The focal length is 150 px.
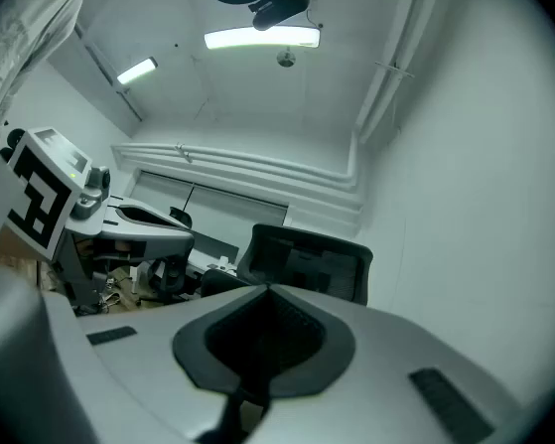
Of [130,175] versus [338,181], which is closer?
[338,181]

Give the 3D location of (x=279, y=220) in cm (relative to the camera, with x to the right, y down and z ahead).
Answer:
(3.0, -2.9, 219.1)

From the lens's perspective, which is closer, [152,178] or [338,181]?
[338,181]

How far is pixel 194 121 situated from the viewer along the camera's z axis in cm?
217.8

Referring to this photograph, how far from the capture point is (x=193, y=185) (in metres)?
2.399

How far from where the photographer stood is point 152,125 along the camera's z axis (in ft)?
7.244

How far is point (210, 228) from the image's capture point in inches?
88.96

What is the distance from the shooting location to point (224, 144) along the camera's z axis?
2.069 metres

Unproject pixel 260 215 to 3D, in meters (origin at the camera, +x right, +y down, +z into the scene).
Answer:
(-0.254, -0.105, 2.244)

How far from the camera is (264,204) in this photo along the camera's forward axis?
2264mm

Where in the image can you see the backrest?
[309, 261]

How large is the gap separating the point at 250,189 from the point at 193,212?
114.2 centimetres

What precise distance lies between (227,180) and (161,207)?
1592mm

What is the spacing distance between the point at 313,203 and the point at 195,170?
5.960 feet

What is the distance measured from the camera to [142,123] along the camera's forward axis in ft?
7.326

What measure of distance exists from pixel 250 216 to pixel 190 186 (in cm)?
131.0

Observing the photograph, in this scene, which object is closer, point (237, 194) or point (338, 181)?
point (338, 181)

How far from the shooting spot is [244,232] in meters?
2.223
